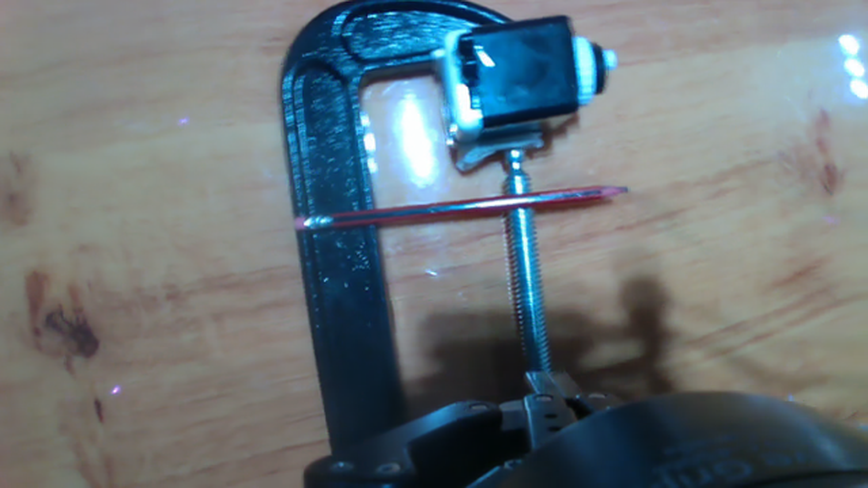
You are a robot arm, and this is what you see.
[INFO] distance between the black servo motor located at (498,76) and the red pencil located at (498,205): 84 millimeters
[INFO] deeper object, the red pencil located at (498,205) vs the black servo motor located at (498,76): the red pencil
